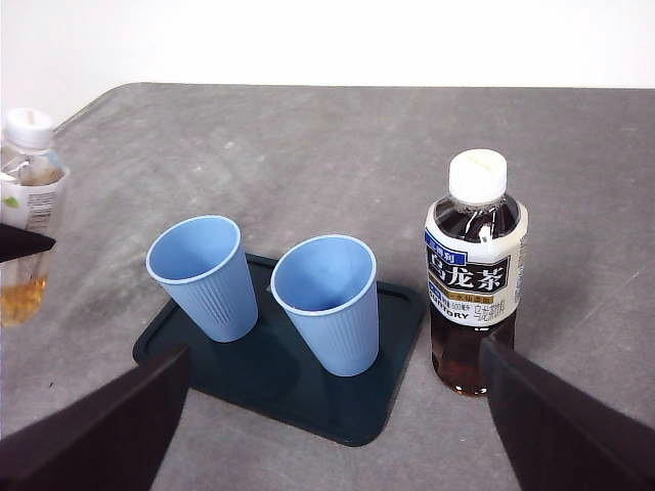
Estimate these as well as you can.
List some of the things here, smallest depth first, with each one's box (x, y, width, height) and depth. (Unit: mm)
- dark tea bottle: [425, 149, 103, 246], 263 mm
- blue plastic cup: [271, 235, 108, 141], 410 mm
- black tray: [133, 255, 291, 191], 421 mm
- blue plastic cup: [146, 216, 112, 127], 447 mm

